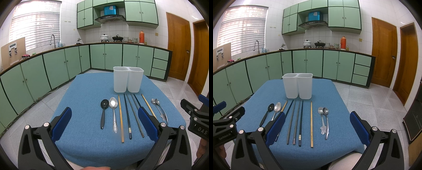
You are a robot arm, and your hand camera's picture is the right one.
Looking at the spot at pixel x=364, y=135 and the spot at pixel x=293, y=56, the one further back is the spot at pixel x=293, y=56.
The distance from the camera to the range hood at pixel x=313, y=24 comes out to 5 feet.
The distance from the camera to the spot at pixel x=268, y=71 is 5 feet.
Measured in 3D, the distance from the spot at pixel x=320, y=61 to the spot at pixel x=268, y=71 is 4 feet.
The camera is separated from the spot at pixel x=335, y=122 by 1 foot.
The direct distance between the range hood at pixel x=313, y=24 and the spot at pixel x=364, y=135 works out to 8 feet.
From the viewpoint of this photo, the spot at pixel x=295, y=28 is 6 feet away.
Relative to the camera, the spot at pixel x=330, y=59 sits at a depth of 6 feet.
